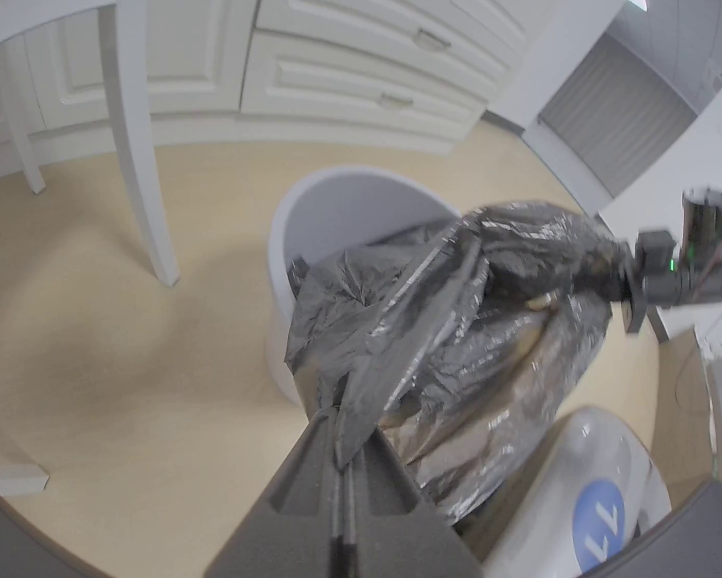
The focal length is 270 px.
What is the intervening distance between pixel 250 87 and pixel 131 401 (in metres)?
0.582

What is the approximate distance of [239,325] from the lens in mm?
359

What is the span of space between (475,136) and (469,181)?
632mm

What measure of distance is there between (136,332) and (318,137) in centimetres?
61.4

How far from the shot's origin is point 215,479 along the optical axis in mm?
254

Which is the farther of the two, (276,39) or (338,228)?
(276,39)

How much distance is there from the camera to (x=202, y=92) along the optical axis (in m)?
0.384

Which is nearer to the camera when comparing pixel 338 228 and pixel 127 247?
pixel 338 228

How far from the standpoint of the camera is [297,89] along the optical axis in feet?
1.571

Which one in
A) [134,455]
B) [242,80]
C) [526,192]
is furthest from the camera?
[526,192]

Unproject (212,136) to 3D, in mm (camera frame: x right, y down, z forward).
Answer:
(-329, -340, 490)

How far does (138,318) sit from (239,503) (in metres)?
0.274

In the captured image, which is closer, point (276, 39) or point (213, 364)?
point (213, 364)

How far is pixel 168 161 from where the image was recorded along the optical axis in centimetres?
43.3

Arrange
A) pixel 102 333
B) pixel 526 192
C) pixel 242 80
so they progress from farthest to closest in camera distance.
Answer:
pixel 526 192 > pixel 242 80 > pixel 102 333

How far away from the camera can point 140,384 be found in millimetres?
264

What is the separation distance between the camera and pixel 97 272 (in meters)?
0.289

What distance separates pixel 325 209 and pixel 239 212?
0.921 feet

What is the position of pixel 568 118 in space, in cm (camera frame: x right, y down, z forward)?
(436.1, -341.1, 409.6)

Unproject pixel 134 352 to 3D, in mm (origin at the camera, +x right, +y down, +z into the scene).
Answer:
(-294, 88, 275)

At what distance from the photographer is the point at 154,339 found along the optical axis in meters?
0.296

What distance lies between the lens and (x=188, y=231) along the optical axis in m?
0.389

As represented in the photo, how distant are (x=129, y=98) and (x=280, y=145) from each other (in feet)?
1.696
